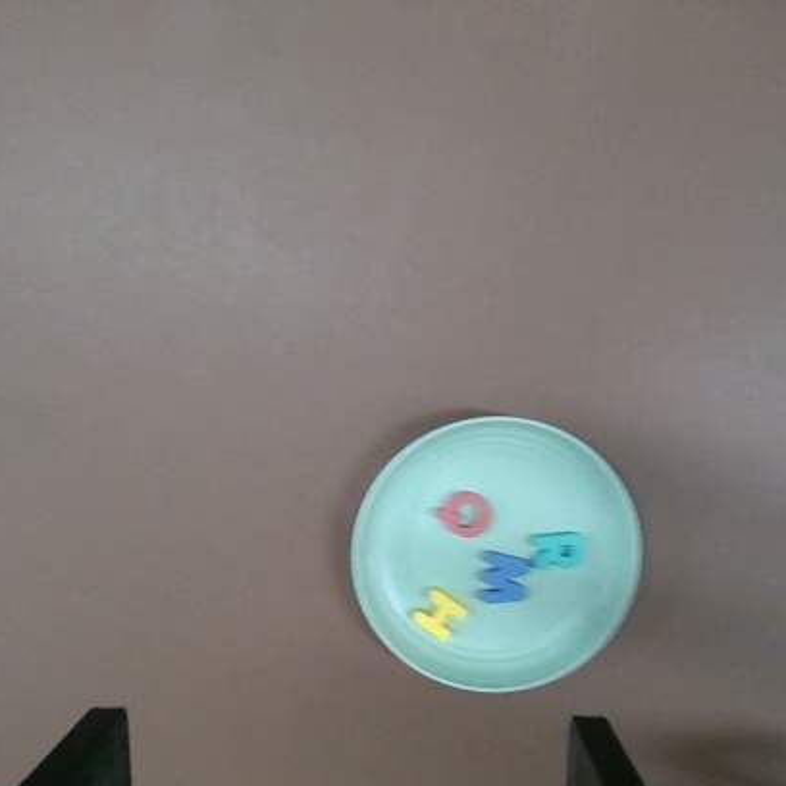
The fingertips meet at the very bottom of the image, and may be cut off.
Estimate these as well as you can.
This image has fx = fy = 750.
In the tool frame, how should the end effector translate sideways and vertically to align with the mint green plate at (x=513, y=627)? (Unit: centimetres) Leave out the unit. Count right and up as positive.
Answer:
(+9.6, -8.7)
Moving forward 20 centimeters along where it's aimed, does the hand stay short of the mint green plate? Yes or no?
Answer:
Yes
